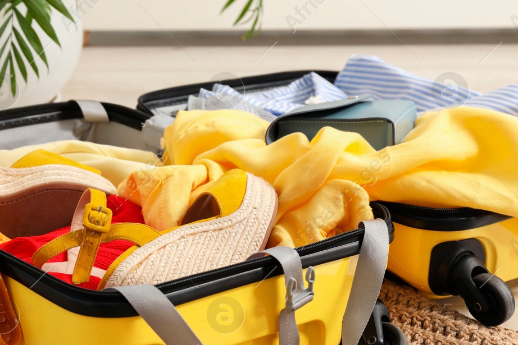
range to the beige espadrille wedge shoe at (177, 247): 1.1 m
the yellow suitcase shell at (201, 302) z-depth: 1.1 m
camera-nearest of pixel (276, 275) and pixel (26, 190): pixel (276, 275)
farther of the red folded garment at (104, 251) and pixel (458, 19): pixel (458, 19)
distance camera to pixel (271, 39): 2.7 m
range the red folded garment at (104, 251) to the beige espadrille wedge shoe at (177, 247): 0.1 m
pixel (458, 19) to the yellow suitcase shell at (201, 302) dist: 1.6 m
